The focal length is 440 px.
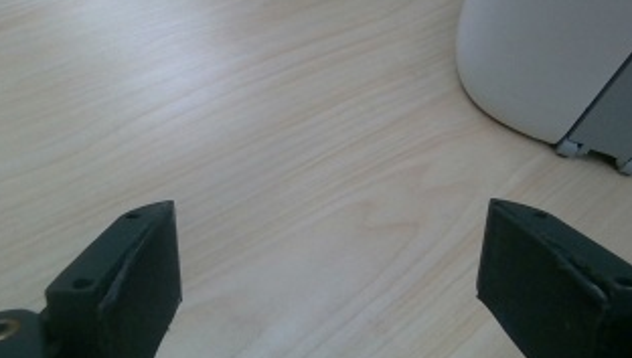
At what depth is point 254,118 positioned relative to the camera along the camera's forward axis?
234 mm

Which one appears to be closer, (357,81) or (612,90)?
(612,90)

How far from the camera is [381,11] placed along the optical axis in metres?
0.309

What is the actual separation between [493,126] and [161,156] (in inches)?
6.93

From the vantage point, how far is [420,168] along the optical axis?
0.222 metres

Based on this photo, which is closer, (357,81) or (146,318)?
(146,318)

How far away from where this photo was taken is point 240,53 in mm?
266

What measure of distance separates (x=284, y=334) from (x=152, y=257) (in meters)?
0.094

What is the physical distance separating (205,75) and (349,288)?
0.487 feet

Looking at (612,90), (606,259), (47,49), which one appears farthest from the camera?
(47,49)

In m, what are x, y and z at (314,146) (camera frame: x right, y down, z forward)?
(-0.001, -0.016, 0.225)

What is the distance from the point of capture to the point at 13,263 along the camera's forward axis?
0.559 ft

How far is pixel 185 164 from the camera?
8.27 inches

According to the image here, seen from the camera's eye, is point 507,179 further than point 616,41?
Yes

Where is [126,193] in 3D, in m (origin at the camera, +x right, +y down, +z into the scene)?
(-0.087, 0.007, 0.197)

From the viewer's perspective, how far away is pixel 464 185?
219mm

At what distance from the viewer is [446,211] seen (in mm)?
208

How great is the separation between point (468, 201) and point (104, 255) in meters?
0.176

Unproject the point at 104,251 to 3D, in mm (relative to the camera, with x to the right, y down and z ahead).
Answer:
(-38, 13, 75)

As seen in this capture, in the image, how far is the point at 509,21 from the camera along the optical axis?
0.683 feet

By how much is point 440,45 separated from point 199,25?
154 mm

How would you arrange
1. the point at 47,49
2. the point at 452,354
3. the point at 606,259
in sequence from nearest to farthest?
the point at 606,259
the point at 452,354
the point at 47,49
